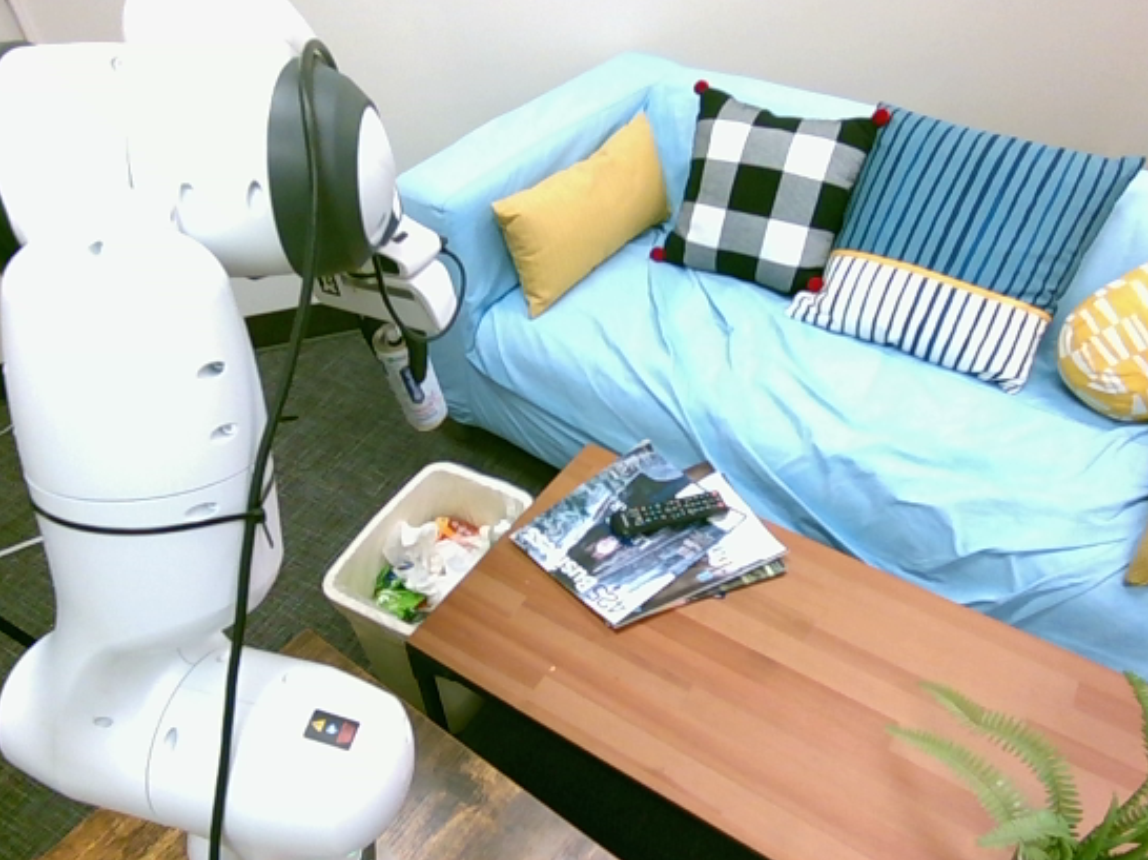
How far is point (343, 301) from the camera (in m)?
0.998
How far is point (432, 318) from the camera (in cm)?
92.9
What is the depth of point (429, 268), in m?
0.911
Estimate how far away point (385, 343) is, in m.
1.044
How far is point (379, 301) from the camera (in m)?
0.962
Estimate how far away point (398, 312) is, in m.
0.957
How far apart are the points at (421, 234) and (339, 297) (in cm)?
15.4
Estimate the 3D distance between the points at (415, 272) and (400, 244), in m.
0.034
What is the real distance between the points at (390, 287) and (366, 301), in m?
0.052
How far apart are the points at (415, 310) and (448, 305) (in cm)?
3.9
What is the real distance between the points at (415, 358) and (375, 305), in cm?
8.1
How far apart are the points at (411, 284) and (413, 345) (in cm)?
11.3
